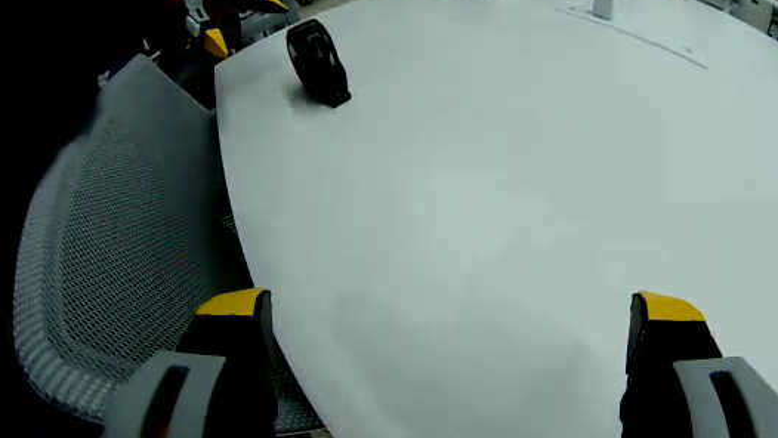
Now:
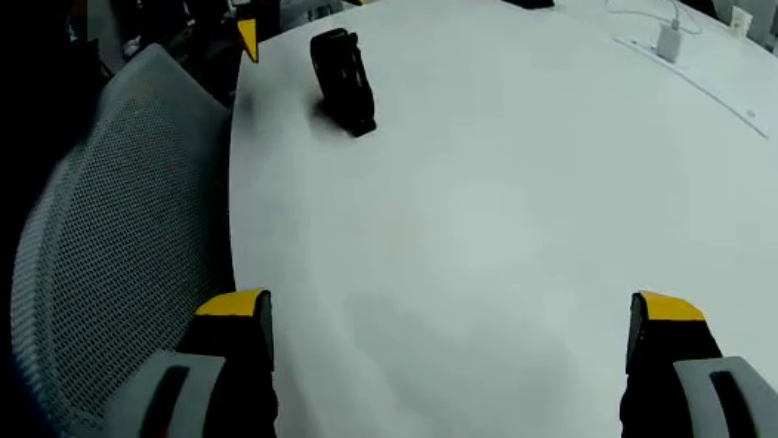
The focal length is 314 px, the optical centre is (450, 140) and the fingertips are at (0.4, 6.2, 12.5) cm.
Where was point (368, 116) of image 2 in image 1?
[343, 89]
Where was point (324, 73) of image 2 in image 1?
[300, 59]
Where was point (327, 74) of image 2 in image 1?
[303, 59]
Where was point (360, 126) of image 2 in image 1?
[336, 99]
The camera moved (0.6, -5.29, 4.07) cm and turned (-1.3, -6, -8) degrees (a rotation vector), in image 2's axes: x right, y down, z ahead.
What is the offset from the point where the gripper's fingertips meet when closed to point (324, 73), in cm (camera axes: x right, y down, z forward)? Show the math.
Same point in image 1: (300, 59)
Lens distortion: too large to triangulate
Depth by eye ≈ 28.7 cm
Right of the camera ≈ -12.4 cm
Down from the camera ≈ -6.7 cm
Offset = (right, down, depth) - fingertips = (-12.4, -6.7, 28.7) - (0.4, 6.2, 12.5) = (-12.8, -12.9, 16.2) cm
If I closed now, would that point be between the fingertips? no
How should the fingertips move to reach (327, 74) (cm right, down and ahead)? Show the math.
Same point in image 1: (303, 59)
Lens distortion: too large to triangulate
Depth by eye ≈ 28.4 cm
Right of the camera ≈ -11.9 cm
Down from the camera ≈ -6.4 cm
Offset = (right, down, depth) - fingertips = (-11.9, -6.4, 28.4) - (0.4, 6.2, 12.5) = (-12.3, -12.6, 15.9) cm
If I closed now, would that point be between the fingertips? no
